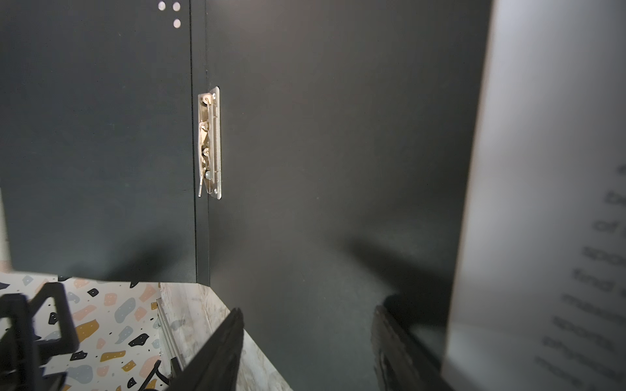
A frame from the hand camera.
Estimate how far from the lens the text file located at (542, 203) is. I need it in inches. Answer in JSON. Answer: {"value_in": 2}
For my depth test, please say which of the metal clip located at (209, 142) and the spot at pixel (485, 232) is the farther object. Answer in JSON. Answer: {"value": "metal clip located at (209, 142)"}
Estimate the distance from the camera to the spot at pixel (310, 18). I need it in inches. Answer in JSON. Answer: {"value_in": 4}
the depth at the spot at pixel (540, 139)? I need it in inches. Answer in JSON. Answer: {"value_in": 2}
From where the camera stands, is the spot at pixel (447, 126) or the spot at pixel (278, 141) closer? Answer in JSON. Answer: {"value": "spot at pixel (447, 126)"}
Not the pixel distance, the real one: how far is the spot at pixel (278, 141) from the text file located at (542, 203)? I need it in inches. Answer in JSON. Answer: {"value_in": 5}
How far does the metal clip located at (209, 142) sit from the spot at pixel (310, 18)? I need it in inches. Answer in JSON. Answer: {"value_in": 6}
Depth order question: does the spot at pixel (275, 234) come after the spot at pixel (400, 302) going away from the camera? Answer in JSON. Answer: {"value": true}
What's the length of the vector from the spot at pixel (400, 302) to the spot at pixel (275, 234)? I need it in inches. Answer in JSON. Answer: {"value_in": 3}
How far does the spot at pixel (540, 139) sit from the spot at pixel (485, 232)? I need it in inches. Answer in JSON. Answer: {"value_in": 1}
